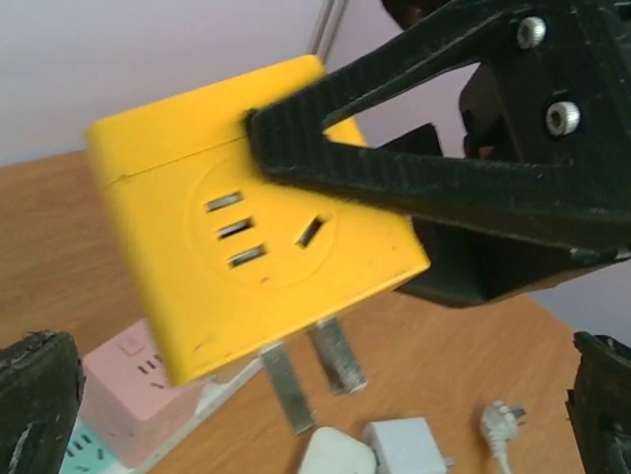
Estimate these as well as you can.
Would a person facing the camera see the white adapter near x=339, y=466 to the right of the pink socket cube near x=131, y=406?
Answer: No.
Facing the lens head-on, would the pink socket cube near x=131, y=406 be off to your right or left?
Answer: Right.
